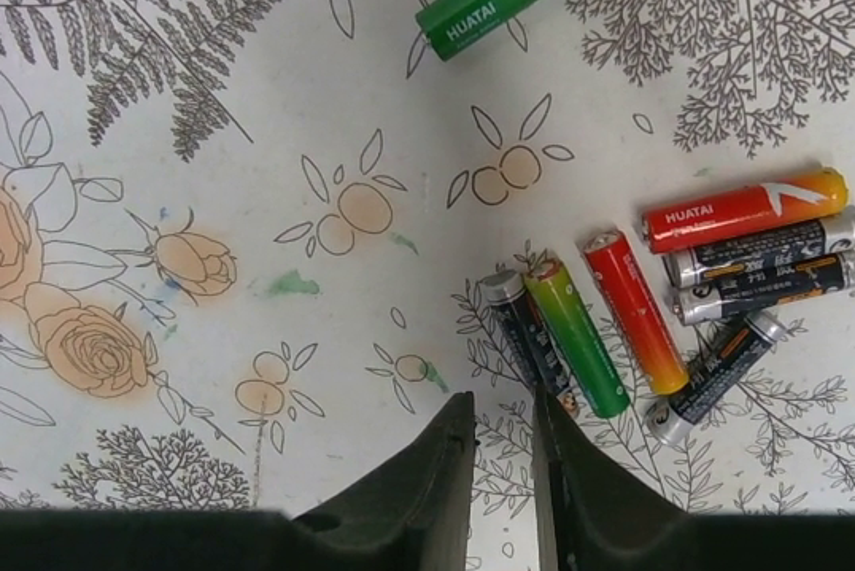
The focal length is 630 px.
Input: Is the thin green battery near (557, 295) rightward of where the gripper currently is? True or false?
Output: True.
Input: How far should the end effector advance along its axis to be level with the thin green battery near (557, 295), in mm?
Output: 16
